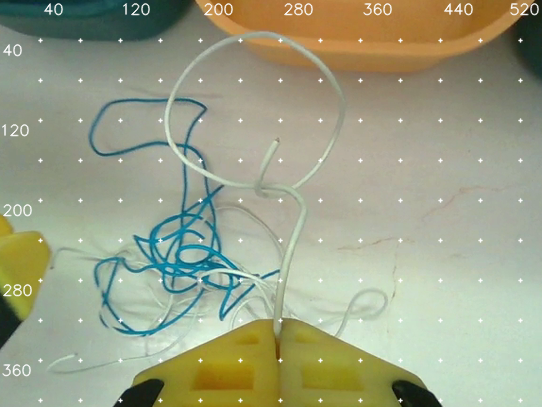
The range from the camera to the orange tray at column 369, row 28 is 8.8 in.
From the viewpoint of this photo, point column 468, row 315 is 8.8 in away.
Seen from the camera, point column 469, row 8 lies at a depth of 8.2 in.
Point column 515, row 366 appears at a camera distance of 8.7 in.
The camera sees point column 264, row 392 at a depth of 2.4 in.
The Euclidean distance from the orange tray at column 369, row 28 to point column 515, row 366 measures 8.8 in.
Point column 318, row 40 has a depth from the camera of 6.6 in.
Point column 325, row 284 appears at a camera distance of 9.2 in.
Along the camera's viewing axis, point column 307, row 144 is 9.2 in out.
